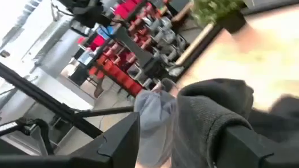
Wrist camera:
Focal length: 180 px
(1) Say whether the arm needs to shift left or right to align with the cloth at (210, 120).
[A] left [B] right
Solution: B
